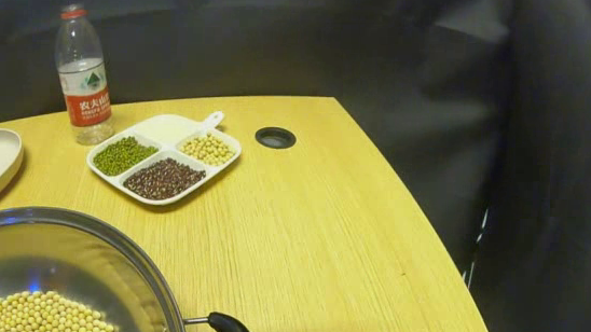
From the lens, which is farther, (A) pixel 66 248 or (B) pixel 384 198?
(B) pixel 384 198

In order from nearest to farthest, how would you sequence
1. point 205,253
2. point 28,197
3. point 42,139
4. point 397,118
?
point 205,253 → point 28,197 → point 42,139 → point 397,118

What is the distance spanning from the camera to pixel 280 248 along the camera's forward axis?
0.30m

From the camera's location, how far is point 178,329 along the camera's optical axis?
151 millimetres

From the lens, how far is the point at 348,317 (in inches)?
9.74

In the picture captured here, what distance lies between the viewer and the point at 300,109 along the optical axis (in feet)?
1.86

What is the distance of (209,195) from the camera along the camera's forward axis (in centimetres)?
35.6

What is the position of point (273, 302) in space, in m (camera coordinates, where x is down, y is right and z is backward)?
(0.120, -0.014, -0.251)

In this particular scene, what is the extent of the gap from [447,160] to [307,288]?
1.582ft

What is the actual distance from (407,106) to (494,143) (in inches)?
7.46

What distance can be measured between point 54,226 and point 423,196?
633 mm

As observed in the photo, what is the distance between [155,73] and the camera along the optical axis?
524 millimetres

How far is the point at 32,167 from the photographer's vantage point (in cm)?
37.3

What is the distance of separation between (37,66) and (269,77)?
397mm

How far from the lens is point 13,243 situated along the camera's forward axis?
0.654 ft

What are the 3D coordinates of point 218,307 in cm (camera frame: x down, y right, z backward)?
(12.3, -5.6, -24.0)

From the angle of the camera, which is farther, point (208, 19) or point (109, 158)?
point (208, 19)

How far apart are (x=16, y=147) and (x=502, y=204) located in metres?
0.82

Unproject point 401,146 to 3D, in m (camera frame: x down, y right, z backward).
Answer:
(-0.049, 0.203, -0.640)

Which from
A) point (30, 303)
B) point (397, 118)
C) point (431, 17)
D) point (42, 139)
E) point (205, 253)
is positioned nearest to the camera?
point (30, 303)

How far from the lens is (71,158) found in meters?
0.40

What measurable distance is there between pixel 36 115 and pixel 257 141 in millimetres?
420

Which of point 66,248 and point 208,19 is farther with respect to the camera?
point 208,19
